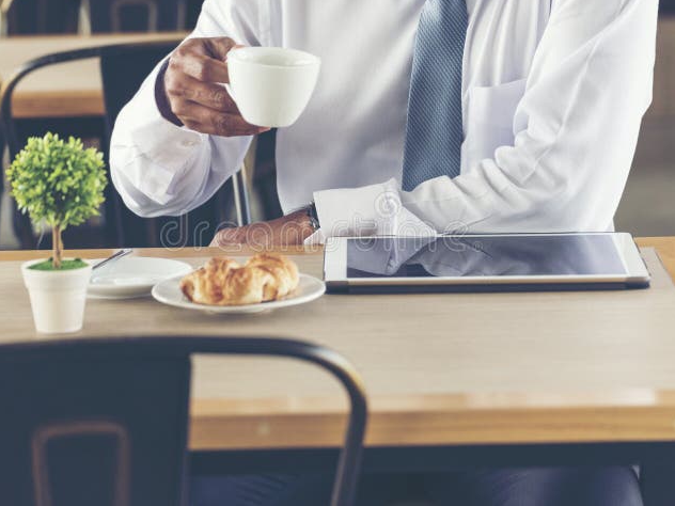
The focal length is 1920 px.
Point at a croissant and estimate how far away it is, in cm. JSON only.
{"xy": [241, 281], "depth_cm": 177.0}
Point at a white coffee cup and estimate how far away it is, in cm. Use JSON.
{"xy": [271, 83], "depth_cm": 180.8}
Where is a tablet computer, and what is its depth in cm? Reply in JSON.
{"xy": [485, 262], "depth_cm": 190.2}
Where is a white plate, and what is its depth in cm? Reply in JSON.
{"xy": [292, 300], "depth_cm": 177.4}
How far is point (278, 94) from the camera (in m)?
1.815
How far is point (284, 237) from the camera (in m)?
2.128
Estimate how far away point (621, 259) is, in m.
1.892
